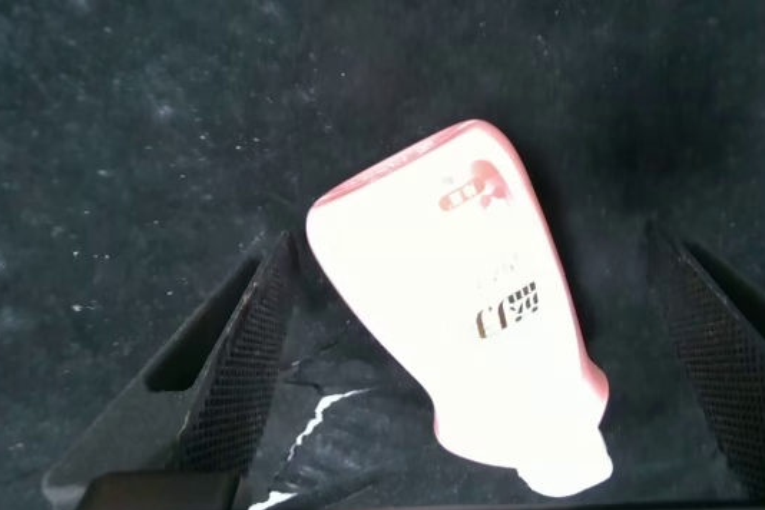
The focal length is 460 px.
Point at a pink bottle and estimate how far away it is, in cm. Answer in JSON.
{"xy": [434, 251], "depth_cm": 10.6}
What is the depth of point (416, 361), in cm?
11.8
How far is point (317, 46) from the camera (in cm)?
11.4
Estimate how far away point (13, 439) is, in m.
0.142
